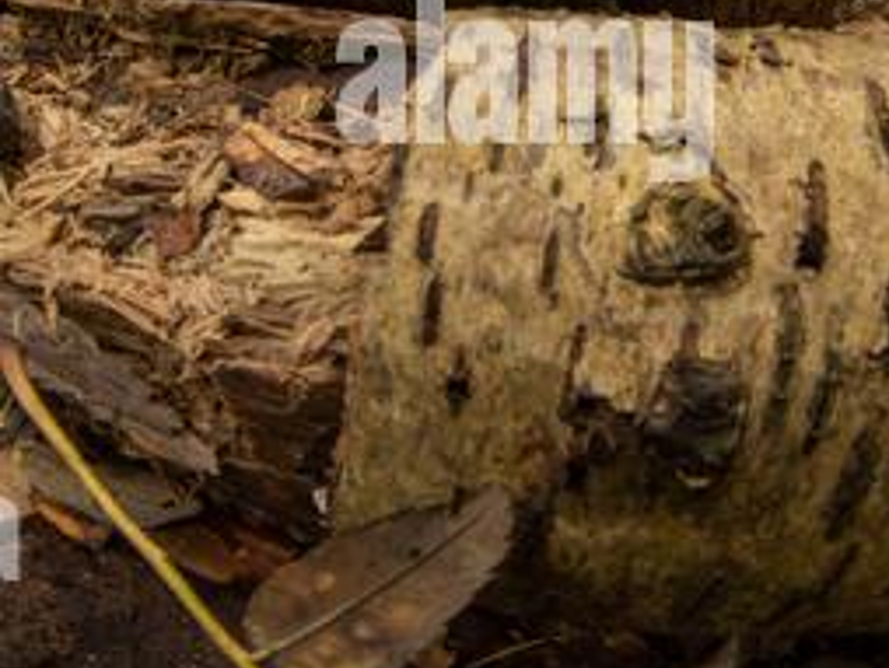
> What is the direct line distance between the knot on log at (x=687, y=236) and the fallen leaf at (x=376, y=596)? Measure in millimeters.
155 millimeters
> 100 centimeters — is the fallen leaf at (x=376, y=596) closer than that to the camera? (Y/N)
Y
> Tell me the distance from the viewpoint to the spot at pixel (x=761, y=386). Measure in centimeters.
56.3 centimeters
